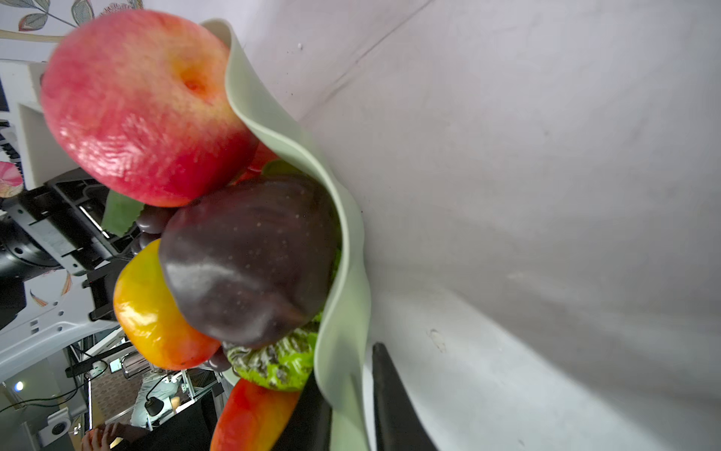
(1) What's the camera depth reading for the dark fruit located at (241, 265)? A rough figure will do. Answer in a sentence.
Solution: From the viewpoint of this photo, the dark fruit located at (241, 265) is 3 inches away.
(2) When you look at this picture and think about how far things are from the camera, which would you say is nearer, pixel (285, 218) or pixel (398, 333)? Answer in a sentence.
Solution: Comparing how far pixel (285, 218) and pixel (398, 333) are from the camera, the nearer is pixel (285, 218).
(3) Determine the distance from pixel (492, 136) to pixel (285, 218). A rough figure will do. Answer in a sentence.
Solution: The segment joining pixel (492, 136) and pixel (285, 218) has a length of 3 inches.
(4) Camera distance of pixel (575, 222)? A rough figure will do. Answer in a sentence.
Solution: By my estimate, pixel (575, 222) is 3 inches from the camera.
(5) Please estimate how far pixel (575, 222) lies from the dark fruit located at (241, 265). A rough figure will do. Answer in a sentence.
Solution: The distance of pixel (575, 222) from the dark fruit located at (241, 265) is about 4 inches.
